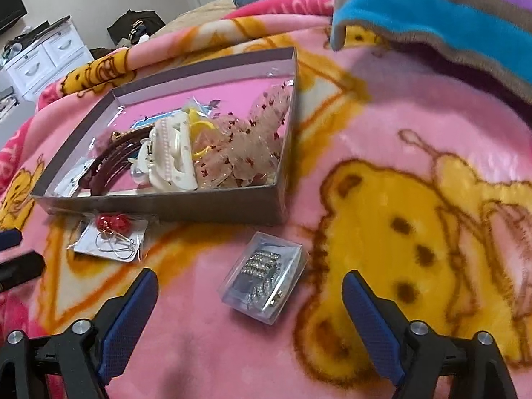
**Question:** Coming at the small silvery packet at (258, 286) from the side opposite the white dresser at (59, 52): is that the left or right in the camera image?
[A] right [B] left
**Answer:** [A]

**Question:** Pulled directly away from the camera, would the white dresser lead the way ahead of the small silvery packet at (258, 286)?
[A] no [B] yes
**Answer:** [B]

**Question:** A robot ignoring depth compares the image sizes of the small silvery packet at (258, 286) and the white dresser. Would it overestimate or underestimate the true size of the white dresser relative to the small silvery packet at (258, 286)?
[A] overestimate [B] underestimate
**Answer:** [B]

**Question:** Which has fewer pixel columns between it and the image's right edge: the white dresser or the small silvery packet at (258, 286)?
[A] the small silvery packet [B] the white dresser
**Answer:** [A]

